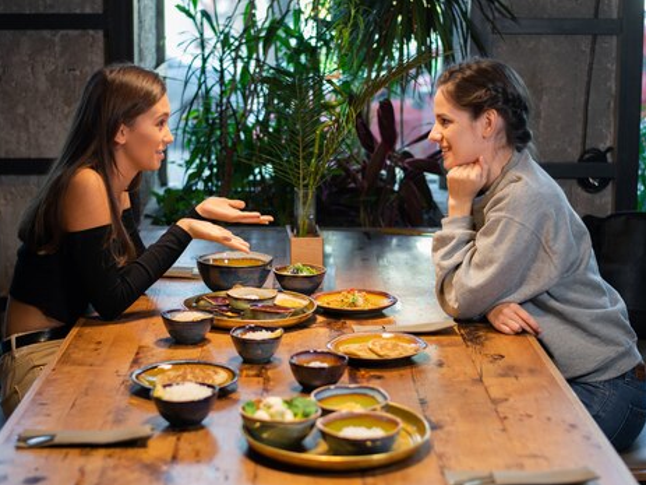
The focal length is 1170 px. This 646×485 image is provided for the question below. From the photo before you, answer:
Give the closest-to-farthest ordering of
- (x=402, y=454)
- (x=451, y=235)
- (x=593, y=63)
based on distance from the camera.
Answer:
(x=402, y=454) < (x=451, y=235) < (x=593, y=63)

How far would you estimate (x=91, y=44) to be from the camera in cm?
440

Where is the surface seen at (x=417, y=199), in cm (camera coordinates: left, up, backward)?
(-38, 17, -471)

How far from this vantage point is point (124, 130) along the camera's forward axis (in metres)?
2.94

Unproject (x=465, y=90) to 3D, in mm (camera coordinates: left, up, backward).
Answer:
(-335, 358, -2762)

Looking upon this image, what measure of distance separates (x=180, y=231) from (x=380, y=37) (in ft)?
5.68

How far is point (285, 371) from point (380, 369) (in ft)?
0.62

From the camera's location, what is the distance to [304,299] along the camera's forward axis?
282cm

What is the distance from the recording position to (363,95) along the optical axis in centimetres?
327

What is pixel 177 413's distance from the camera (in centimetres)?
192

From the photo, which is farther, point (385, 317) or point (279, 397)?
point (385, 317)

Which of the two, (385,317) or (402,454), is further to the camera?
(385,317)

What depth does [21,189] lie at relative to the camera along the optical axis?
449 cm

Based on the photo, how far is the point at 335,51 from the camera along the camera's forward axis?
4.55 meters

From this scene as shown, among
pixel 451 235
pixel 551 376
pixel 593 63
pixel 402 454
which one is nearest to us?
pixel 402 454

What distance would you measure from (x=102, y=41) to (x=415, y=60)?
1576mm

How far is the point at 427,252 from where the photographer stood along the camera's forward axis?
12.1ft

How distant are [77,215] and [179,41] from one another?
270 cm

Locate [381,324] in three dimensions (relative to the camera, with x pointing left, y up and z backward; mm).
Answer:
(-134, -189, -2686)

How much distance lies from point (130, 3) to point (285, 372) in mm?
2483

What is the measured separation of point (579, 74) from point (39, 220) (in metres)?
2.49

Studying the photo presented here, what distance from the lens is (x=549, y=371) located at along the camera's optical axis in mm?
2328

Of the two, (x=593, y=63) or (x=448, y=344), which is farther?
(x=593, y=63)
